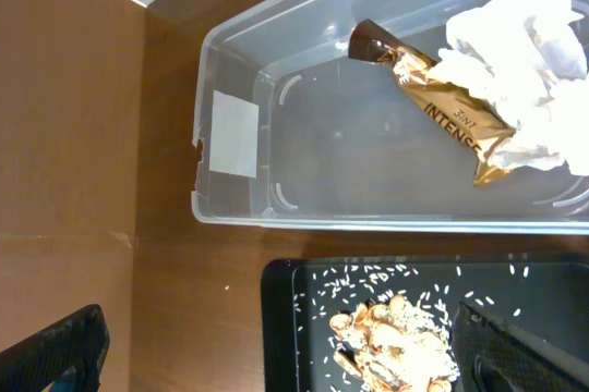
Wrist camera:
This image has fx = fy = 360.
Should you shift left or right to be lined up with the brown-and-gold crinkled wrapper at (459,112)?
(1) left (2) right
(2) right
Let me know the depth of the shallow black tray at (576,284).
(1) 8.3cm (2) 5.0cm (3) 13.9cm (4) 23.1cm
(4) 23.1cm
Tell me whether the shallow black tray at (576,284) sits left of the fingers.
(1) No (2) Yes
(1) No
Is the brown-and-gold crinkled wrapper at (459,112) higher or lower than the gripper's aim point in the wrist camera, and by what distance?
1.4cm up
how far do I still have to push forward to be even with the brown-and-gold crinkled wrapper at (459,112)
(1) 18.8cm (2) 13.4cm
(1) 18.8cm
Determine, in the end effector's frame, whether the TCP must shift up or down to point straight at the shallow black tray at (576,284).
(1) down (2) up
(1) down
